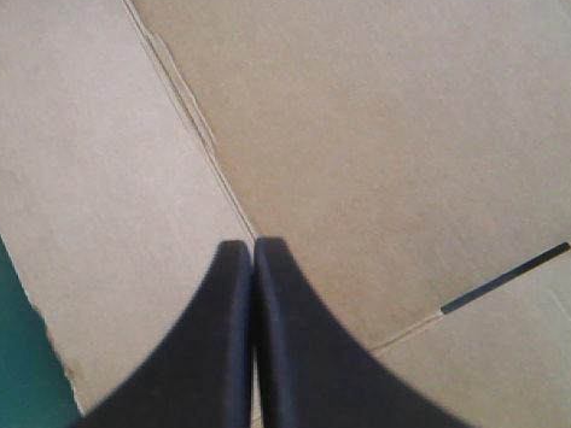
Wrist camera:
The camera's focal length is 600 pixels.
[request] Ignoring left-right and up-down, how far ahead of the fingers along the gripper's pointing direction is the box at <348, 84> in centimetres? No need to be exact. Answer in a sentence.
[reply] The forward offset of the box at <348, 84> from the gripper's fingertips along the approach axis is 22 cm.
[request] How far laterally do the gripper fingers have to travel to be aligned with the box at <348, 84> in centimetres? No need to be exact. Answer in a sentence.
[reply] To line the gripper up with the box at <348, 84>, it needs to move 6 cm to the right.
